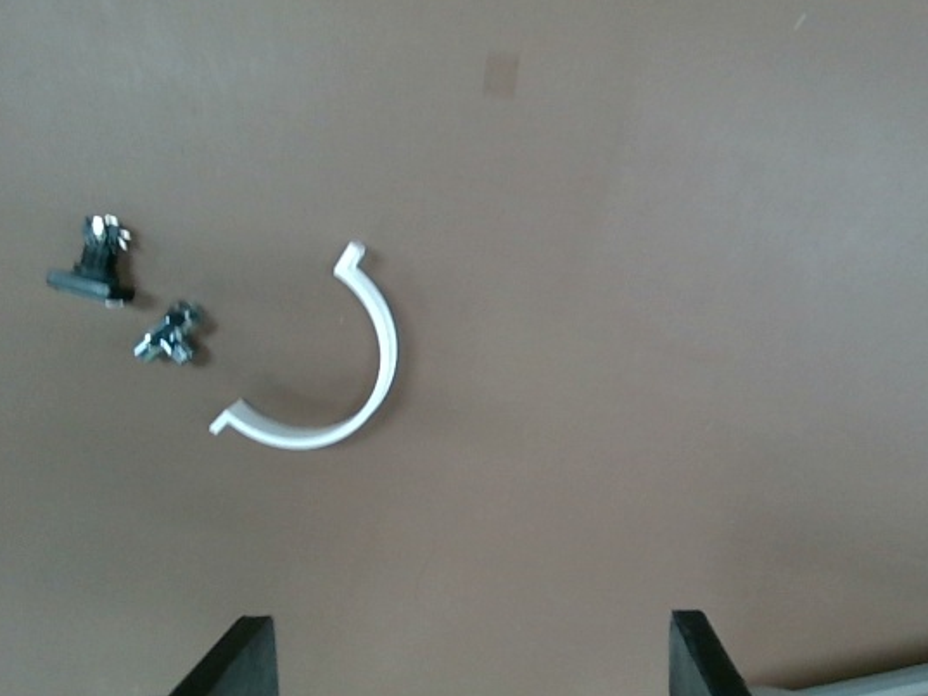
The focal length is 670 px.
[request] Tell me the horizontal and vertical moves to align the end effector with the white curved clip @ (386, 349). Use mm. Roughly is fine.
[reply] The move is 94mm left and 50mm up.
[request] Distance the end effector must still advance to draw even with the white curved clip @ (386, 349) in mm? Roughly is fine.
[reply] Approx. 369mm.
